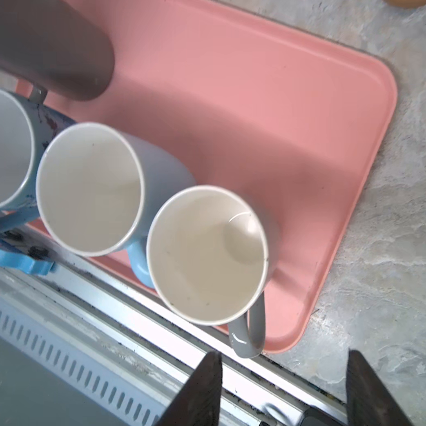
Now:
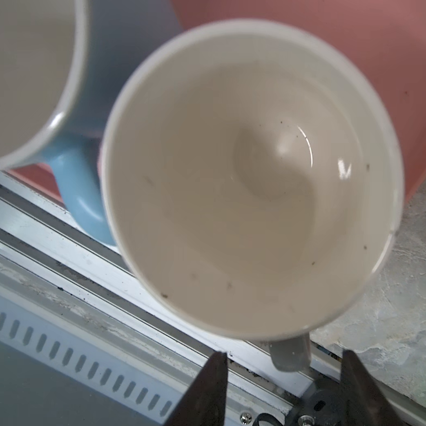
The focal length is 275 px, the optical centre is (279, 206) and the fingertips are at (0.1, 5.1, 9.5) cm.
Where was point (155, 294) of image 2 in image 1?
[174, 310]
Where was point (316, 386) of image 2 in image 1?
[304, 416]
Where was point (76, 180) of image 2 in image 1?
[137, 255]
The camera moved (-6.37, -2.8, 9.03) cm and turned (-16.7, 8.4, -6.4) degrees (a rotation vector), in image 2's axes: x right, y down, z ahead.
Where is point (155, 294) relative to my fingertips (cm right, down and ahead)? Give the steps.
Same point in image 1: (174, 310)
Lens distortion: small, but non-square pixels can throw off triangulation
Estimated depth ≈ 8.2 cm
Right of the camera ≈ -3.7 cm
Down from the camera ≈ 2.4 cm
Offset = (right, down, depth) - fingertips = (-3.7, 2.4, 8.2) - (0.1, 5.1, 9.5) = (-3.8, -2.7, -1.3) cm
Is that point where the fingertips would close? no
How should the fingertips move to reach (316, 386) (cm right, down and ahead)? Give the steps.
Same point in image 1: (304, 416)
Lens distortion: small
Without the rotation = (304, 416) rotated by (16.7, -8.4, 6.4) degrees = (247, 309)
Parallax in y = 309 - 386 = -77 px
Pixels from centre = 309 - 206 = 103 px
Depth = (focal length · move down - pixels from centre · move ahead) / parallax = (275 · (-2.8) - 103 · 9.03) / (-77) = (-770 - 930.09) / (-77) = -1700.09 / (-77) = 22.1 cm
Right of the camera ≈ 3.0 cm
Down from the camera ≈ 13.5 cm
Offset = (right, down, depth) - fingertips = (3.0, 13.5, 22.1) - (0.1, 5.1, 9.5) = (2.9, 8.4, 12.6) cm
Is that point where the fingertips would close? no
